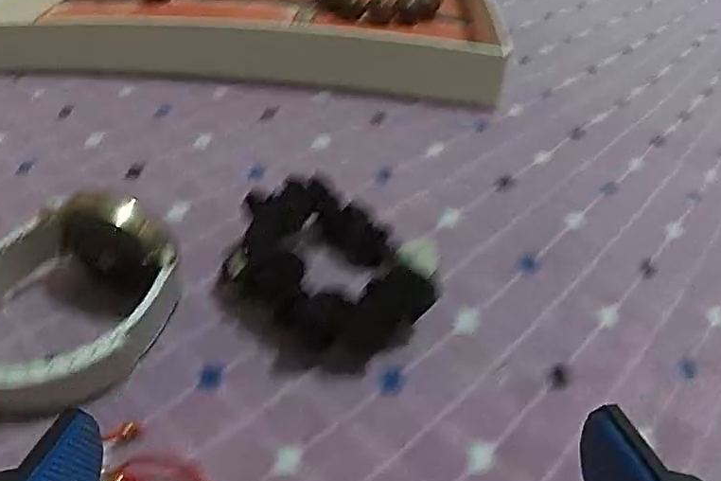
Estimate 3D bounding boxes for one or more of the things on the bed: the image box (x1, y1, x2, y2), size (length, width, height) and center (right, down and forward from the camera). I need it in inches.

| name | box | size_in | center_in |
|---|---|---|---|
| black scrunchie | [221, 176, 438, 361] | [2.6, 2.1, 0.9] | [-0.4, 0.4, 7.4] |

